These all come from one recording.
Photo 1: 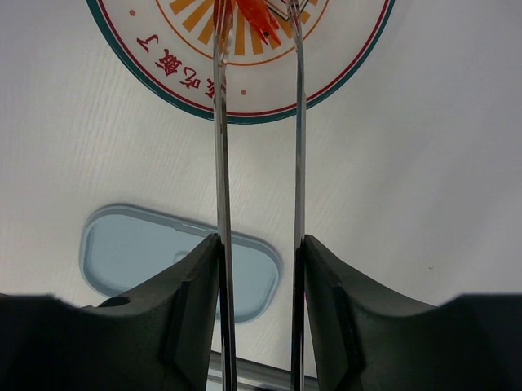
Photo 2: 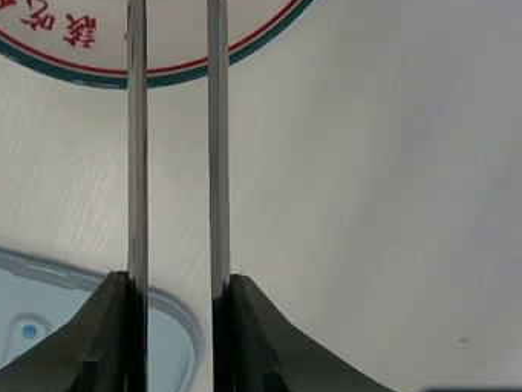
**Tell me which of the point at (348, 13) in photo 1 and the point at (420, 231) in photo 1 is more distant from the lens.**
point at (420, 231) in photo 1

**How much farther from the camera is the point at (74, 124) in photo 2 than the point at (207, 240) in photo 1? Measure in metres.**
0.146

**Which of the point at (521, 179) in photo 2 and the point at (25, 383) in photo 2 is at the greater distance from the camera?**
point at (521, 179) in photo 2

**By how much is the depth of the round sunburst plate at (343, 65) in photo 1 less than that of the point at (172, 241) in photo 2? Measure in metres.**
0.084

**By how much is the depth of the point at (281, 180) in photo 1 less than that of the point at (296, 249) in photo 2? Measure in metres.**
0.045

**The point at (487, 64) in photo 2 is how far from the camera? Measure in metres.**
0.305

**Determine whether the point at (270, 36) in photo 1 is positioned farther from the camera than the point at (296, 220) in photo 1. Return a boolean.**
False

